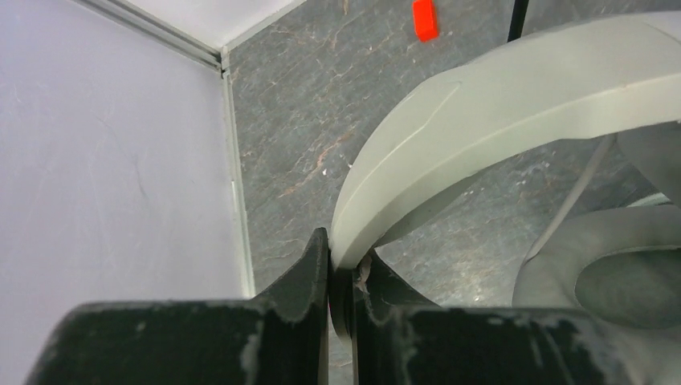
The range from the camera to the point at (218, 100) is 75.2 centimeters.
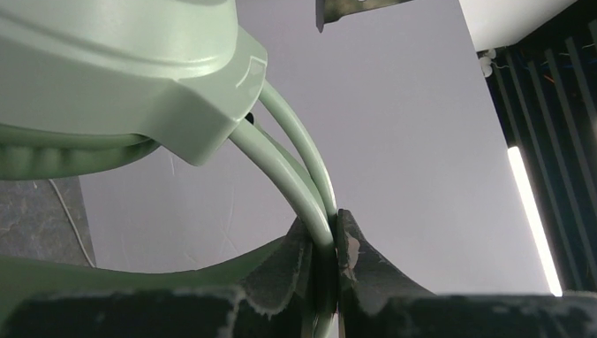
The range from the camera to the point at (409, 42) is 90.7 centimeters.
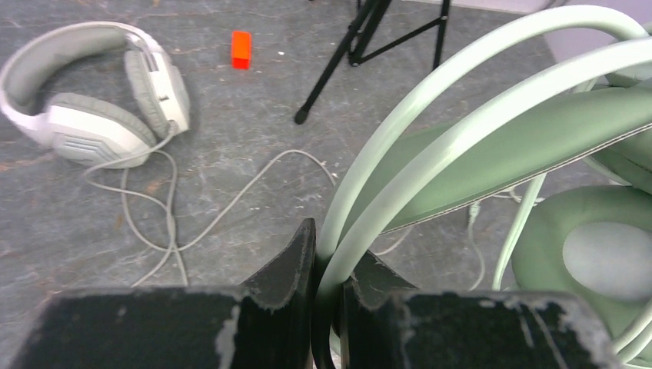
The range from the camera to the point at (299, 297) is 7.5 centimeters.
